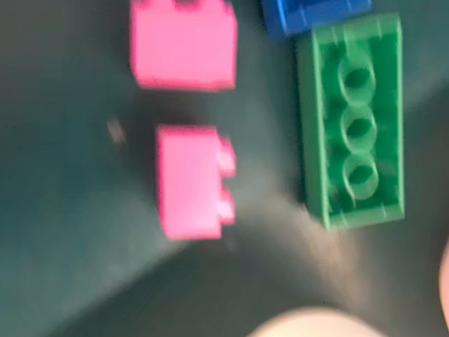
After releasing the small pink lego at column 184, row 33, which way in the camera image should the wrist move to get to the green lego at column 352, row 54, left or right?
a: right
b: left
a
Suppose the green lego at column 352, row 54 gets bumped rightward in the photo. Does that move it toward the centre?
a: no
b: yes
a
